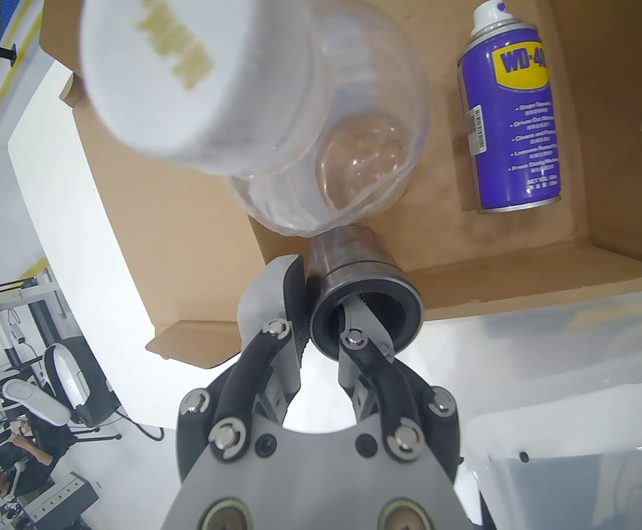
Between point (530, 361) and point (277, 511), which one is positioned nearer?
point (277, 511)

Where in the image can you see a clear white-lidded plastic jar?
(322, 126)

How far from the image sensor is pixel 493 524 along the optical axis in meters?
0.24

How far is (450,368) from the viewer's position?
0.692ft

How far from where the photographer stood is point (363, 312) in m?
0.11

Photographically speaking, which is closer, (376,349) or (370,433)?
(370,433)

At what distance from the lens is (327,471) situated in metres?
0.05

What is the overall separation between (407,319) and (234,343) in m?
0.13

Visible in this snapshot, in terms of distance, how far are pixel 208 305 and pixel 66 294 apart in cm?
41.7

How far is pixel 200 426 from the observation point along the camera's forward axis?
0.218 feet

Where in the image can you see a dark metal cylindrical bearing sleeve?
[368,296]

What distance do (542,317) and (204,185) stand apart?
0.902 ft

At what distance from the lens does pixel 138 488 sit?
2.43 metres

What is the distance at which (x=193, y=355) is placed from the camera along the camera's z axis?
7.50 inches

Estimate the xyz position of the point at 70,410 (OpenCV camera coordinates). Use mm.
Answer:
(-1876, 1018, 1657)

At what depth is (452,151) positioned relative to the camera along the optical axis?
0.16m

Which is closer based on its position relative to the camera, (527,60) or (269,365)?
(269,365)

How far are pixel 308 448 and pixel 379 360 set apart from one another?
0.122ft

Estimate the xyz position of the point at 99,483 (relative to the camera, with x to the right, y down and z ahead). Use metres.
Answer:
(-3.031, 2.869, 2.948)
